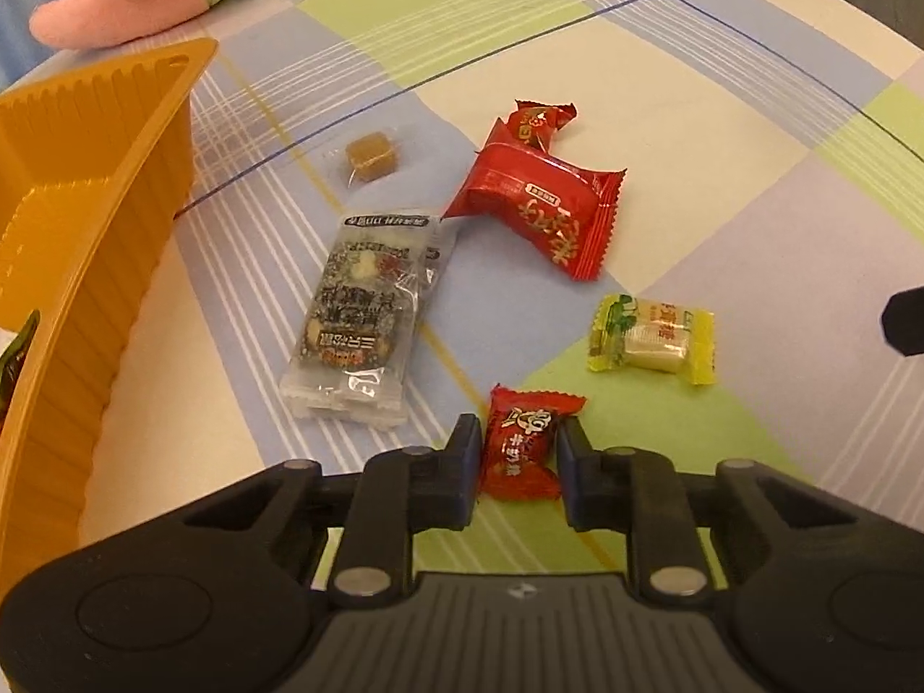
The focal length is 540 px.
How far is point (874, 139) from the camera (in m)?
0.260
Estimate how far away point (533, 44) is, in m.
0.301
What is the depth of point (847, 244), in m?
0.216
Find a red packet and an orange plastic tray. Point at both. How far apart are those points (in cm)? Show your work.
Red packet: at (520, 424), depth ≈ 14.9 cm
Orange plastic tray: at (74, 169), depth ≈ 23.4 cm
Difference across the image ≈ 29.0 cm
Depth difference = 23.4 - 14.9 = 8.5 cm
Total distance = √(difference across the image² + depth difference²) = √(29.0² + 8.5²) = 30.2 cm
